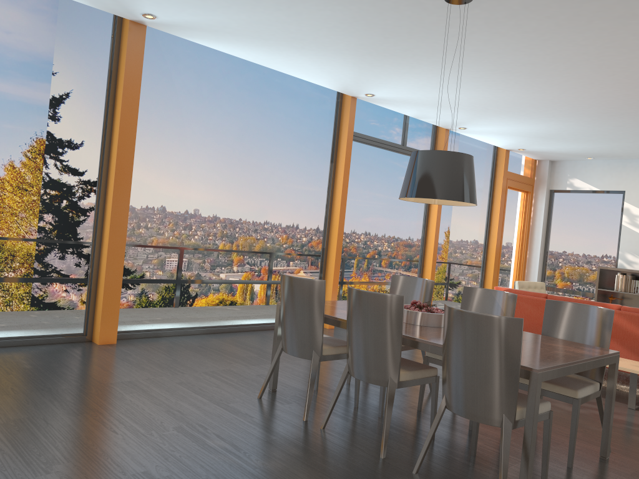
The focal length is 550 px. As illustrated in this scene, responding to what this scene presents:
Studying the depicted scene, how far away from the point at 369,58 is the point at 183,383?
369 centimetres

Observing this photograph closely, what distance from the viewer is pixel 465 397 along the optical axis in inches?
116

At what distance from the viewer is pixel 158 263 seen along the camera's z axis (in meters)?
5.91

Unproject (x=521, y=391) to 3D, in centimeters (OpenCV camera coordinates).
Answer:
(188, 146, 514)

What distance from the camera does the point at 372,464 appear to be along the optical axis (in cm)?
318

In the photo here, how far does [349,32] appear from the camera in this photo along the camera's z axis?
5.09 metres

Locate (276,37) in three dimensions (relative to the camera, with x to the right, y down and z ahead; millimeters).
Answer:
(-418, -1928, 5414)

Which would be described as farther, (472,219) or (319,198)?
(472,219)

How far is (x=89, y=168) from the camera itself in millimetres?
5353

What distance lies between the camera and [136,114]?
544 cm

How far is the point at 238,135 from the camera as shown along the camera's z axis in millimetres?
6484

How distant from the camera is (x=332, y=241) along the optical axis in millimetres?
7501

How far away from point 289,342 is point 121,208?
7.96 ft

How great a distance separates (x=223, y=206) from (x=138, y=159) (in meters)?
1.13

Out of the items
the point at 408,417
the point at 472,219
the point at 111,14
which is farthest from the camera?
the point at 472,219

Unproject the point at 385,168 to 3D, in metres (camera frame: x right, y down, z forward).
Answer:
(1.00, -0.99, 8.31)

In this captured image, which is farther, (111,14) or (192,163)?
(192,163)

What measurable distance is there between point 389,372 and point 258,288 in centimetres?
364

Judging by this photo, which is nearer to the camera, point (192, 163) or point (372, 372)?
point (372, 372)

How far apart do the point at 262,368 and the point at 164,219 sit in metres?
2.00

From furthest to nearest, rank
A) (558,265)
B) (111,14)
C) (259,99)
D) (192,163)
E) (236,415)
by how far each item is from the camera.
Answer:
1. (558,265)
2. (259,99)
3. (192,163)
4. (111,14)
5. (236,415)

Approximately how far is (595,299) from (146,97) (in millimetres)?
8120

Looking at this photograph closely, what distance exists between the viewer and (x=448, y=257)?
9615mm
